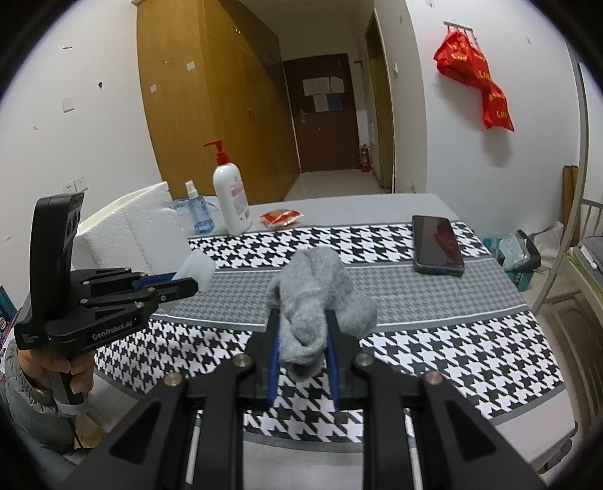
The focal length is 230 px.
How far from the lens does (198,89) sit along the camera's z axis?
3.586ft

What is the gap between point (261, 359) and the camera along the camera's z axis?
8.1 centimetres

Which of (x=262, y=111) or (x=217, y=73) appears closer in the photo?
(x=217, y=73)

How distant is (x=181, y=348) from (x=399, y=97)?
1896 millimetres

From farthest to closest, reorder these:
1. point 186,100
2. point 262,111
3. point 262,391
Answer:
point 262,111, point 186,100, point 262,391

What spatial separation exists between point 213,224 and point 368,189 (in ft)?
8.396

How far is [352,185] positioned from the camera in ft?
9.652

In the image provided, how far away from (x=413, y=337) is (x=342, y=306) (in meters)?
0.133

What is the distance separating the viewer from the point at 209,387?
6.2 centimetres

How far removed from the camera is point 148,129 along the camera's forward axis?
4.138 feet

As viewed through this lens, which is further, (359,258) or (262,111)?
(262,111)

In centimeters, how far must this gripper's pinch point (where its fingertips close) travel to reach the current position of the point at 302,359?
3.5

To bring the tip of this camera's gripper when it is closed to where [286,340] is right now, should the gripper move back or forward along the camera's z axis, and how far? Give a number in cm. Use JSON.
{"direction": "back", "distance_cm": 2.3}

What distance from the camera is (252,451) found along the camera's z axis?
0.136 m

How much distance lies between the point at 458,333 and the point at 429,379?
0.188m

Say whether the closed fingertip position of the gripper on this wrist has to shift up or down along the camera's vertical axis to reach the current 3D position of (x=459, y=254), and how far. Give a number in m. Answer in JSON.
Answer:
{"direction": "up", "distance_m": 0.039}

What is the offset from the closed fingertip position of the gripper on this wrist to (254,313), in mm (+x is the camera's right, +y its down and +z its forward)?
(-60, 34, 147)

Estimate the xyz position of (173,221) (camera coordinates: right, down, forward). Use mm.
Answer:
(-218, -59, 347)

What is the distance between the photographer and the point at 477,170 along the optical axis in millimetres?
1026

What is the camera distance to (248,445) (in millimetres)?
141

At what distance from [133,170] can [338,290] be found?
1711 mm

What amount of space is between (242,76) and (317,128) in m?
2.039

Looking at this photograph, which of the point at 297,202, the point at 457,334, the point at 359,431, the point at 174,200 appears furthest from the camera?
the point at 174,200

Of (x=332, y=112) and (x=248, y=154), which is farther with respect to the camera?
(x=332, y=112)

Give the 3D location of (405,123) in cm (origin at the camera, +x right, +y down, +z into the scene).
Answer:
(74.4, -95.3, 133.5)

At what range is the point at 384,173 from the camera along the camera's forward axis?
2.585 metres

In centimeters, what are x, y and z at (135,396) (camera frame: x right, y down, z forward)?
(-19.1, 16.1, 17.6)
